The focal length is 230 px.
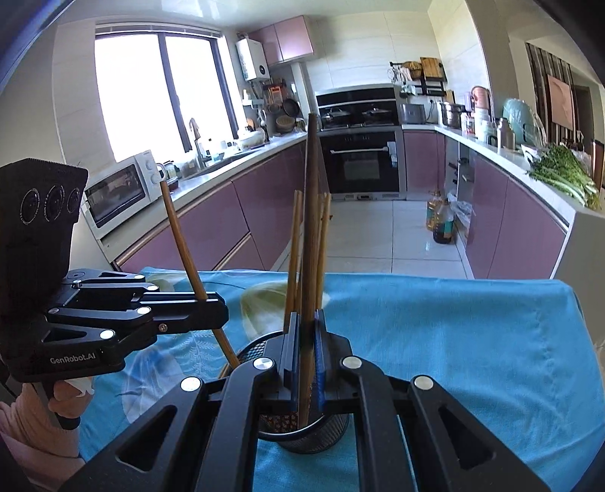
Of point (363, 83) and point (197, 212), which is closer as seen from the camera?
point (197, 212)

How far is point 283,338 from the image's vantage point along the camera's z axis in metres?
0.101

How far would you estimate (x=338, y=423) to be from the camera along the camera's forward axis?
0.154 m

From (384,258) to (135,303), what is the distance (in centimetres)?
160.6

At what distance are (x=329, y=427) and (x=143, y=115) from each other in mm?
1899

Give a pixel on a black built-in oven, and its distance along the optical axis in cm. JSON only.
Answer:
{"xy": [363, 167], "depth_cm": 218.9}

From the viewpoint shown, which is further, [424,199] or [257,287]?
[424,199]

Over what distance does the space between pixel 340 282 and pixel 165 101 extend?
1928mm

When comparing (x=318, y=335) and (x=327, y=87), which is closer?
(x=318, y=335)

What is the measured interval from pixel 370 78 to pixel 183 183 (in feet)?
7.697

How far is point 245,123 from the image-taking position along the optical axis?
6.658ft

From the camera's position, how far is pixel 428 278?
0.966 ft

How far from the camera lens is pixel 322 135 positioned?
2116 mm

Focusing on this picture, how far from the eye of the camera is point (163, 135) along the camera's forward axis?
1.318m

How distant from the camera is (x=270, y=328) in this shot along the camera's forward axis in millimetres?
309

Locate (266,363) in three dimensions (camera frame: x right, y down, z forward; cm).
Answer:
(-1.4, 3.7, 8.0)

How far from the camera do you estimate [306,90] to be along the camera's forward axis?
7.380 ft

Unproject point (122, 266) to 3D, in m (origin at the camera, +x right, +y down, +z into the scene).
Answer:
(-0.589, 0.016, 0.585)
